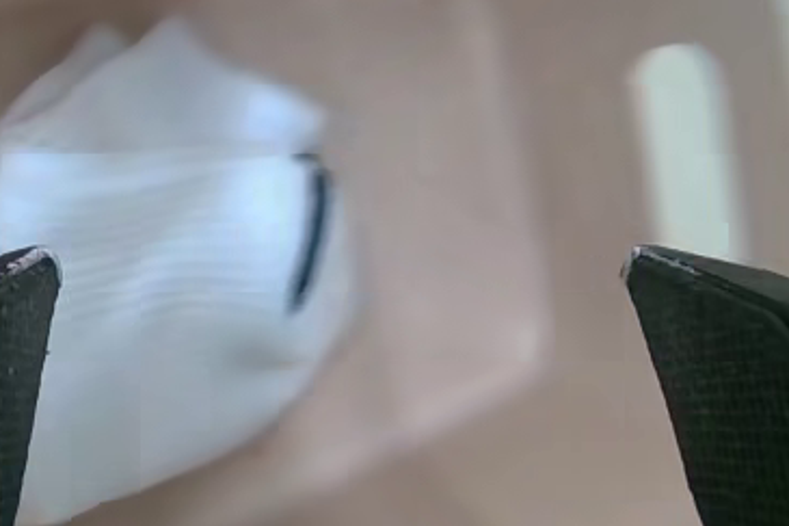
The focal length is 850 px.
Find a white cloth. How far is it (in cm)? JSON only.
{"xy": [145, 161], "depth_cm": 18.5}
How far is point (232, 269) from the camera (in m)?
0.195
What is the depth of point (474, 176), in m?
0.266
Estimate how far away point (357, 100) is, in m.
0.246
